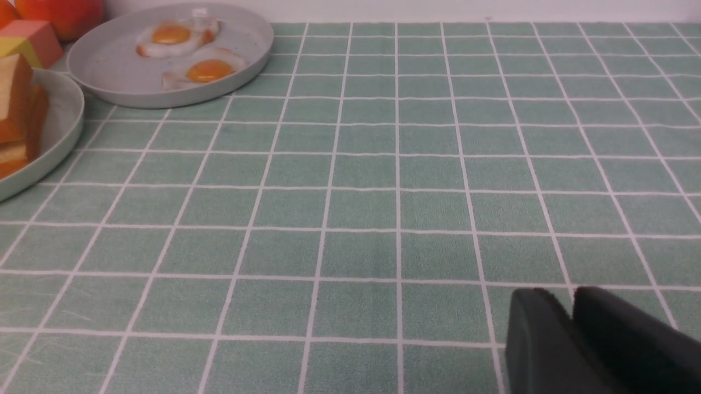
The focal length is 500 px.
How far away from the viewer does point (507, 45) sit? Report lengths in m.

0.501 m

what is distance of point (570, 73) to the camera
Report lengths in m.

0.459 m

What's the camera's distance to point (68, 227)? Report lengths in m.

0.324 m

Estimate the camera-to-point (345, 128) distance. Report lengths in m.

0.401 m

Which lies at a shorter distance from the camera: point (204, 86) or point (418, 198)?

point (418, 198)

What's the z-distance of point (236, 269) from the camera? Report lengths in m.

0.296 m

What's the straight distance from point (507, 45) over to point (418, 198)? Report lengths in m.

0.250 m

